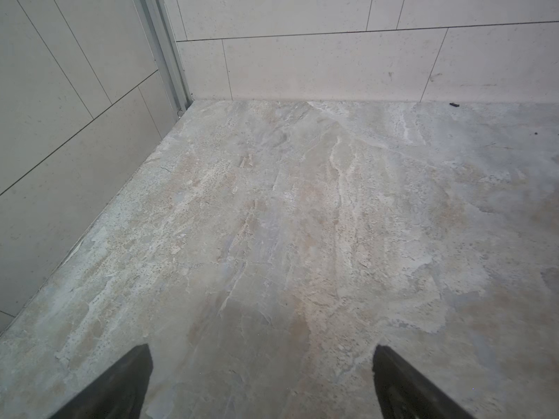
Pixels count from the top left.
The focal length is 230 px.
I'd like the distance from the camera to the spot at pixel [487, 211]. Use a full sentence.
The distance from the camera to the spot at pixel [487, 211] is 20.5 centimetres.

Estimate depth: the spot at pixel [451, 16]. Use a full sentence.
The range from the camera to the spot at pixel [451, 16] is 31.4 centimetres.

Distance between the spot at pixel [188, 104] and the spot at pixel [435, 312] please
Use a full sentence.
Going straight from the spot at pixel [188, 104] to the spot at pixel [435, 312] covers 40.6 centimetres.

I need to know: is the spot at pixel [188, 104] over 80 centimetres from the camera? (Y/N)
N

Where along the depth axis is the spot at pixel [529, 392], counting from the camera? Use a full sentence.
The z-distance from the camera to the spot at pixel [529, 392] is 13.1 centimetres.

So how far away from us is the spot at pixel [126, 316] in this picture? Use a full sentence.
The distance from the camera to the spot at pixel [126, 316] is 16.1 centimetres.

